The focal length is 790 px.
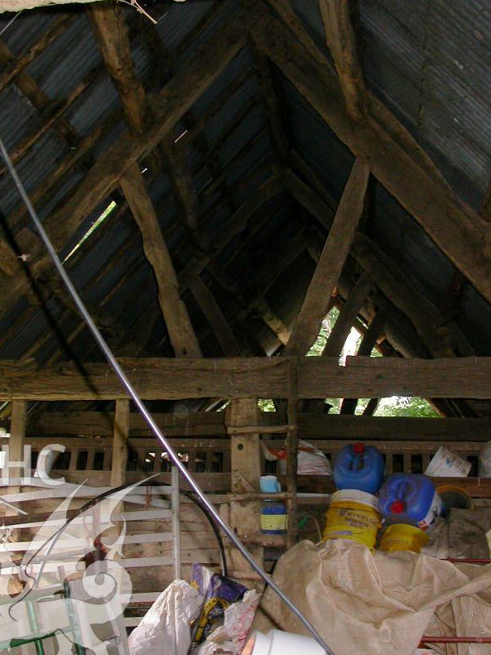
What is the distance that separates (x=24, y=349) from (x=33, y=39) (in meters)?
3.44

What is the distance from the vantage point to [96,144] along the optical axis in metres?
6.30

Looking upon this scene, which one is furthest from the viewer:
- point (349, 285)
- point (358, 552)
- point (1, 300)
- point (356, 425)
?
point (349, 285)

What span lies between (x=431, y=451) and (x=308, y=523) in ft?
4.36

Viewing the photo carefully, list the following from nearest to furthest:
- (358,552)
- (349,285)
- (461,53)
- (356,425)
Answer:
(358,552), (461,53), (356,425), (349,285)

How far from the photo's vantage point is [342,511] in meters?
6.02

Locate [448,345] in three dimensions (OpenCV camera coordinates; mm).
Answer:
(2119, 191, 8266)

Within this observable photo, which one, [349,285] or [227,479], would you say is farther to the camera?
[349,285]

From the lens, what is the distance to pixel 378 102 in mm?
6120

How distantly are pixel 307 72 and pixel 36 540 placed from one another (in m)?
4.72

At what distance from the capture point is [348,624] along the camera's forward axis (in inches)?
140

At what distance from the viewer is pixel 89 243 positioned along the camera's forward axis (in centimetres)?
704

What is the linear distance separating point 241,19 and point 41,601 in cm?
495

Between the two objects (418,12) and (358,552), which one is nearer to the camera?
(358,552)

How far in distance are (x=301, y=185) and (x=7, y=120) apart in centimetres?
482

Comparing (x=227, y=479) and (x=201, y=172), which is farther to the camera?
(x=201, y=172)

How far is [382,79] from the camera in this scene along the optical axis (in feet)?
19.2

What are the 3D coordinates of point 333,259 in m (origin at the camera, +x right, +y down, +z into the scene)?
(0.68, -0.53, 6.14)

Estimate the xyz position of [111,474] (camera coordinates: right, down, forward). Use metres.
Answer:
(-1.23, 1.34, 7.19)

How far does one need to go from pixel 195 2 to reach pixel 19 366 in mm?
3309

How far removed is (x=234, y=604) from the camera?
17.9ft

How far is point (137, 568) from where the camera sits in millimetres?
6669

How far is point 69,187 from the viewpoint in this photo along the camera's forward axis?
6.45 meters
